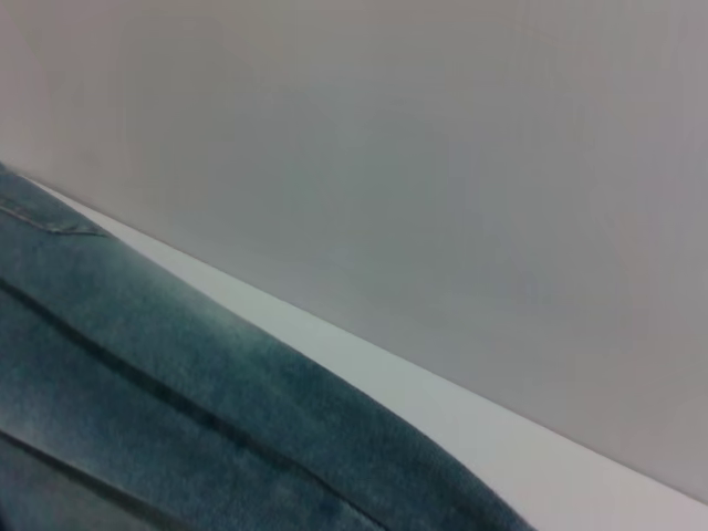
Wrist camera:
**Give me the direct distance from the spot at pixel (300, 226) to the spot at pixel (227, 233). Answer in meters.**
Approx. 0.084 m.

**Estimate the real-world distance between the spot at pixel (612, 277) and the spot at pixel (200, 199). Answer in meters.**
Approx. 0.321 m.

**Order the spot at pixel (612, 277) and the spot at pixel (362, 39) by distance to the camera: which is closest?**
The spot at pixel (612, 277).

**is the spot at pixel (345, 253) further away than 0.6 m from cam
(Y/N)**
N.

**How far is the spot at pixel (300, 226) from where the picture was taken, in meters?**
Approx. 0.461 m.

**Which object has the greater depth, the spot at pixel (353, 178) or the spot at pixel (227, 233)?**
The spot at pixel (227, 233).

